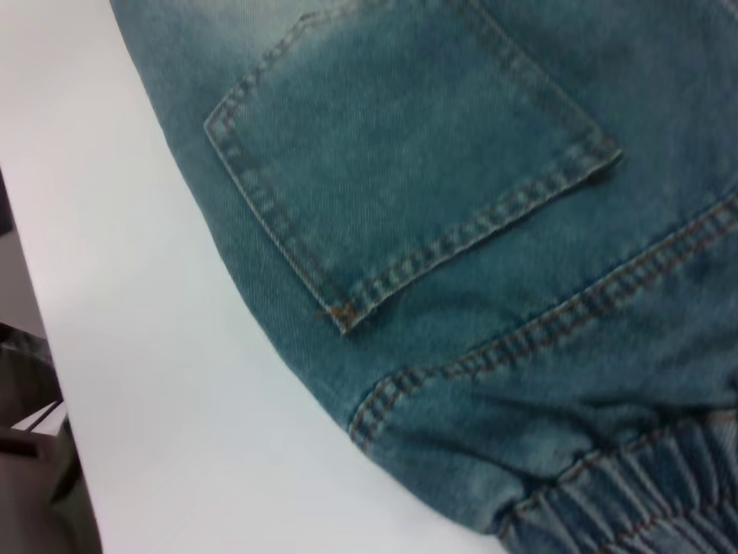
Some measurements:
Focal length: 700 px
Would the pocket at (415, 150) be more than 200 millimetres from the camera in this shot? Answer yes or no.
Yes
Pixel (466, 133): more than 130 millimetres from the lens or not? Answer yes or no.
Yes
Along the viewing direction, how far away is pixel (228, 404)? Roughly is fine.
Roughly 270 millimetres
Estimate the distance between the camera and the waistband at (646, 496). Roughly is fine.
Roughly 226 millimetres
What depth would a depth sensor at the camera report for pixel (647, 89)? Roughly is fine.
Roughly 259 millimetres
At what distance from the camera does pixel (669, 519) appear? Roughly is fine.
Roughly 224 millimetres
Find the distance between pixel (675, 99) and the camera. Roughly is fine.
Roughly 255 millimetres
